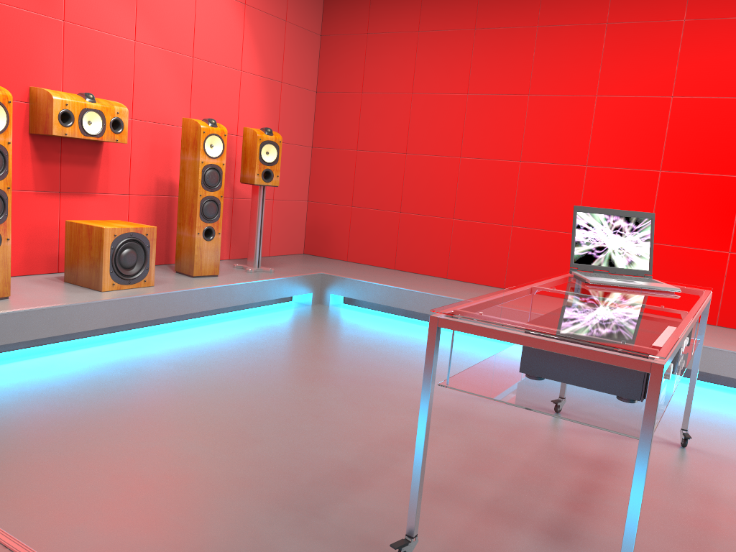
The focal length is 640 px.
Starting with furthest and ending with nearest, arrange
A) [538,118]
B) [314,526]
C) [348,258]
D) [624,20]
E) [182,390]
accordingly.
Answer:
[348,258] → [538,118] → [624,20] → [182,390] → [314,526]

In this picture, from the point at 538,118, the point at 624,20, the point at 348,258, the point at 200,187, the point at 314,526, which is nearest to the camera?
the point at 314,526

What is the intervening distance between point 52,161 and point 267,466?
261 centimetres

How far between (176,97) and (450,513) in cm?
361

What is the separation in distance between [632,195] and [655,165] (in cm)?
25

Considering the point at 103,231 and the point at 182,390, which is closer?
the point at 182,390

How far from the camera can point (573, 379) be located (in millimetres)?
1747

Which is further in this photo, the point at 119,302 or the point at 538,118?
the point at 538,118

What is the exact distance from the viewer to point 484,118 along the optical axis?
16.5ft

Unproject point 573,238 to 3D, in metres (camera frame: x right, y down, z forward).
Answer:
(0.85, -0.15, 2.64)

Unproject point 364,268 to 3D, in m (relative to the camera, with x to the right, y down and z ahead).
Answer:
(-0.03, -0.06, 5.48)

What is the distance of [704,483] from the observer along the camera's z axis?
2.38 metres

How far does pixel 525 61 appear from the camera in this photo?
483 centimetres

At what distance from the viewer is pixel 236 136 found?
16.7ft

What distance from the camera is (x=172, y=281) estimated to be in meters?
4.05

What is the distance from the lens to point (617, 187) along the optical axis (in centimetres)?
456

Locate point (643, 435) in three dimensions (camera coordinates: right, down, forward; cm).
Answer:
(59, 34, 137)

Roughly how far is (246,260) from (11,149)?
238 cm

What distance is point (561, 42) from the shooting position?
4681mm

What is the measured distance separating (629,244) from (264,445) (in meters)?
1.68

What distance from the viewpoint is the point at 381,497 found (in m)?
2.04

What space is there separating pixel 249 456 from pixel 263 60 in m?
3.83

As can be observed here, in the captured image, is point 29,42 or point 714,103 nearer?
point 29,42
